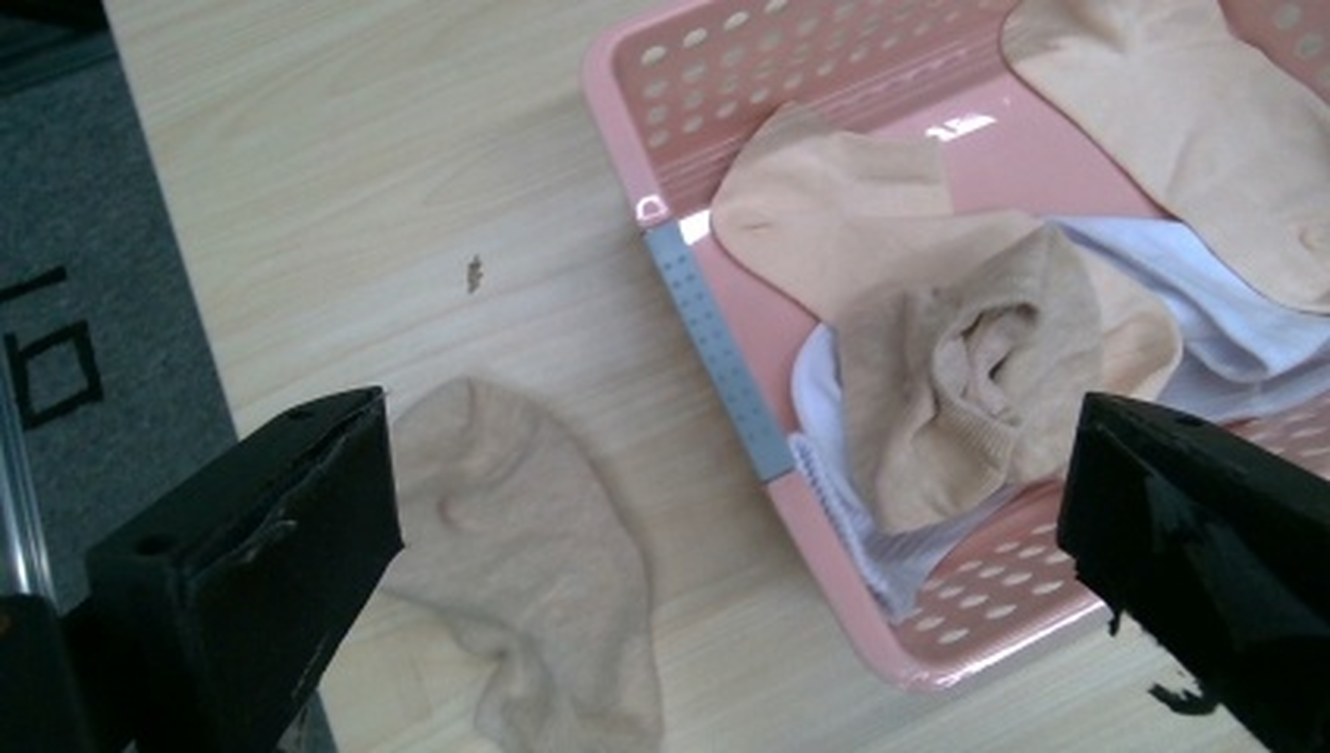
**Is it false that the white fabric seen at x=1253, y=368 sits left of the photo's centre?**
yes

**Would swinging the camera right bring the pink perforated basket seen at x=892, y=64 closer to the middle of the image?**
yes

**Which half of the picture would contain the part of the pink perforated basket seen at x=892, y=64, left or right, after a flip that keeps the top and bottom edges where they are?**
left

